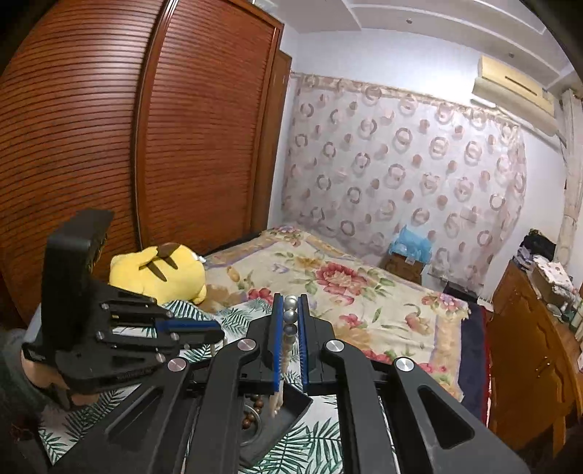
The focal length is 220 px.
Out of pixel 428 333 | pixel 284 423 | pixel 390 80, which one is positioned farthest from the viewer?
pixel 390 80

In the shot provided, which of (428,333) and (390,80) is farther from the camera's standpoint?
(390,80)

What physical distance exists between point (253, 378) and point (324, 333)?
37 mm

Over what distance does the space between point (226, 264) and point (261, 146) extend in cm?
71.2

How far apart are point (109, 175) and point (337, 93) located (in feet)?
6.308

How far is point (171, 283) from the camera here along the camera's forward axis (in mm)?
659

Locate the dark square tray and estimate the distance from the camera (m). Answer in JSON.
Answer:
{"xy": [291, 405], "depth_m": 0.271}

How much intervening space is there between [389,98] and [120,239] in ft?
6.943

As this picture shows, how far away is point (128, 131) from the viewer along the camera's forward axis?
599mm

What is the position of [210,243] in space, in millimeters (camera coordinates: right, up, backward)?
(-439, 15, -1186)

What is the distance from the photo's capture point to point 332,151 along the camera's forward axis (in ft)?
6.269

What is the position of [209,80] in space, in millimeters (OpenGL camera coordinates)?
(-361, 738, -749)

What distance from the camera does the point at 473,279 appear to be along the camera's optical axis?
147.3 centimetres

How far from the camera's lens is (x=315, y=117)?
73.98 inches

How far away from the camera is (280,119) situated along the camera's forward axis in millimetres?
1955

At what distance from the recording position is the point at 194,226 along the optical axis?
3.417 feet

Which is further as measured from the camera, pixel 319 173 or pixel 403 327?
pixel 319 173

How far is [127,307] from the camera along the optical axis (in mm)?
158
